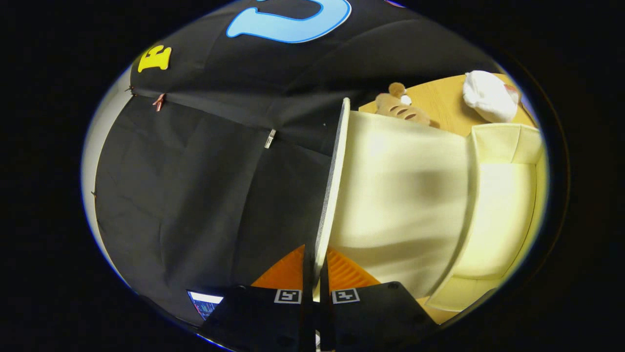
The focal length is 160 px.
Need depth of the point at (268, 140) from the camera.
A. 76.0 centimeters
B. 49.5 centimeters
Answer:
A
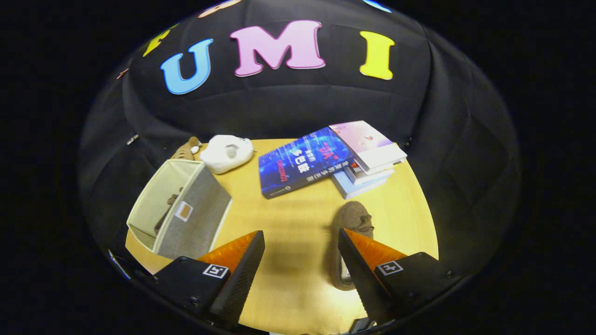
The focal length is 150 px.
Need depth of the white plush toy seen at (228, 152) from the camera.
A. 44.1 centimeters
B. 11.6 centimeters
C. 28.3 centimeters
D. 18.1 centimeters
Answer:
A
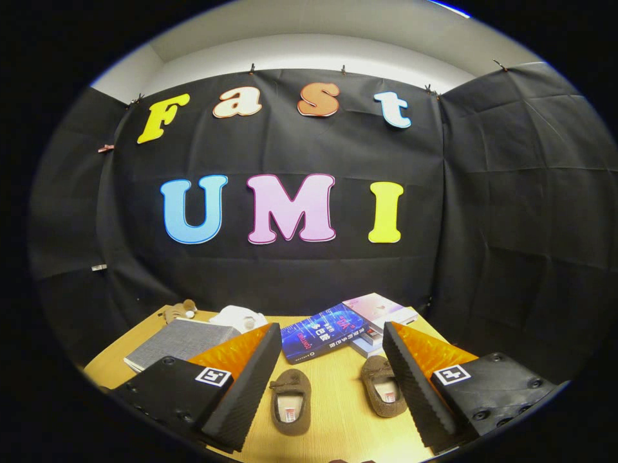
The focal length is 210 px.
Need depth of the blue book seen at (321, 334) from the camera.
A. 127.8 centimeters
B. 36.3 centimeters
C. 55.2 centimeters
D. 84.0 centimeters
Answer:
C
